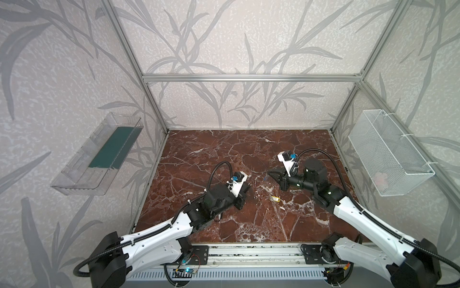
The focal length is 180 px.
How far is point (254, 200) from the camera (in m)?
0.915
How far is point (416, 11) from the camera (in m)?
0.690
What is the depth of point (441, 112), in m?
0.611
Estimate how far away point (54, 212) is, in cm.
54.2
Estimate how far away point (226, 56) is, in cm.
90.1
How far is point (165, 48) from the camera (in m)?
0.863
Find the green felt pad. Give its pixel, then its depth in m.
(115, 150), 0.645 m
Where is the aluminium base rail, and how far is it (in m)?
(283, 254), 0.770 m
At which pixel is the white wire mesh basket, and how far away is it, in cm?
(398, 172), 62.1 cm
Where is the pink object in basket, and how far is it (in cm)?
(380, 178), 75.8 cm
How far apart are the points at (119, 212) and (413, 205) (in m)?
1.267
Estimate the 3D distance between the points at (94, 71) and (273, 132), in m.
0.976
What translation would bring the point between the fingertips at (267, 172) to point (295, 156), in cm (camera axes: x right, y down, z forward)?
8.5, -7.3, -10.6
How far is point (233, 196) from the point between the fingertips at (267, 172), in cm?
18.1
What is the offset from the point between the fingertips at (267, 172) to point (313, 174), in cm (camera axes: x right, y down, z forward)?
12.6, -1.7, -16.0
